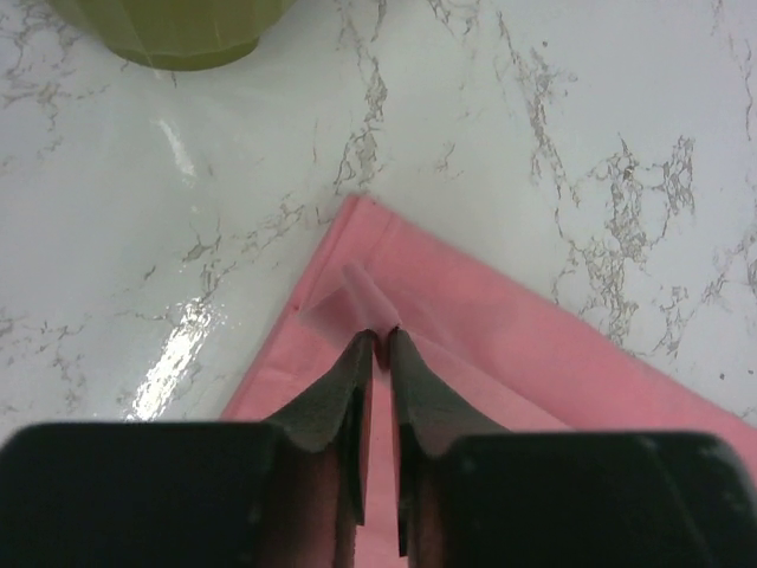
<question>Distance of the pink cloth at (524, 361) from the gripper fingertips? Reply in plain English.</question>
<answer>Distance from the fingertips to the pink cloth at (524, 361): 12.4 centimeters.</answer>
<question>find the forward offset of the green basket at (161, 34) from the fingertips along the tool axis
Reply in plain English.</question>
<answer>Along the tool axis, the green basket at (161, 34) sits beyond the tool tip by 10.3 centimeters.</answer>
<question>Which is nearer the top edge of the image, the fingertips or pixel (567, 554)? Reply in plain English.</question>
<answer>The fingertips are closer to the top edge than pixel (567, 554).</answer>
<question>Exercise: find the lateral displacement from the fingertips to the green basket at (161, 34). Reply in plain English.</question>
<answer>In the left-right direction, the green basket at (161, 34) is displaced from the claw by 8.3 centimeters left.</answer>
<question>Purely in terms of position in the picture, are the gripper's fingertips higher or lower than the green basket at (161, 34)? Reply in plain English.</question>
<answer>In the picture, the gripper's fingertips appear lower than the green basket at (161, 34).</answer>
